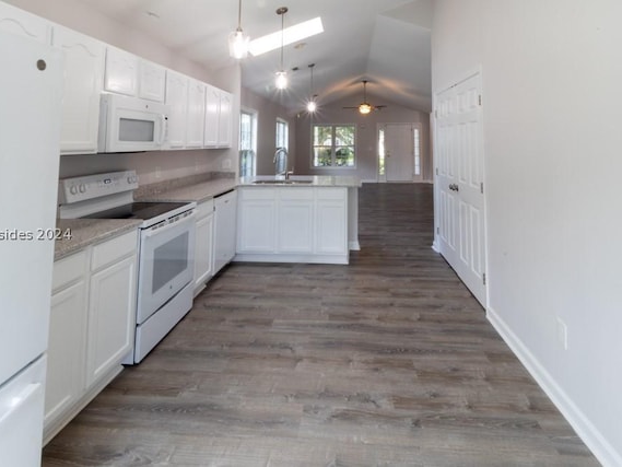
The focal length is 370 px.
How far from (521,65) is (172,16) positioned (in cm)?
286

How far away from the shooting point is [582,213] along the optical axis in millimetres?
1615

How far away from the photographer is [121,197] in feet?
9.81

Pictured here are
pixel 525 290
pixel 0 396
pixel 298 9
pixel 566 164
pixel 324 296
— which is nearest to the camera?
pixel 0 396

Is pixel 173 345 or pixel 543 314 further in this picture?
pixel 173 345

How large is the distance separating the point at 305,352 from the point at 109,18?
113 inches

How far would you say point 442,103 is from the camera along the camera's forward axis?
427cm

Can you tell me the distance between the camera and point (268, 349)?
2.43 metres

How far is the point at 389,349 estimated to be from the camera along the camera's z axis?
7.90ft

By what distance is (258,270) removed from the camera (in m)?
4.15

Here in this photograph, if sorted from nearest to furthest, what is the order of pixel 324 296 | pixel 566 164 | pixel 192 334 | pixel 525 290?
pixel 566 164, pixel 525 290, pixel 192 334, pixel 324 296

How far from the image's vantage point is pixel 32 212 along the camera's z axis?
3.28 feet

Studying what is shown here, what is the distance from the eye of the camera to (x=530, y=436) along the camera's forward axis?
5.26ft

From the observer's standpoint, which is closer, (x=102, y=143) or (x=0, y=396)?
(x=0, y=396)

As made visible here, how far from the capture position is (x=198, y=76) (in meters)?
4.61

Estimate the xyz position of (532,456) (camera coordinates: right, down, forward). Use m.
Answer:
(0.90, 0.91, 1.49)

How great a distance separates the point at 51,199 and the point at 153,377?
137 cm

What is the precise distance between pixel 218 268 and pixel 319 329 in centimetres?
148

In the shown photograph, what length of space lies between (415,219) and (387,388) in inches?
214

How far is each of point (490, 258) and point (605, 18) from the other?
1.79 m

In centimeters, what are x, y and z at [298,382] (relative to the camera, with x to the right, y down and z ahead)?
(-6, 82, 206)

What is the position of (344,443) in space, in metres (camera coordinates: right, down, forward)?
(0.15, 0.90, 1.60)
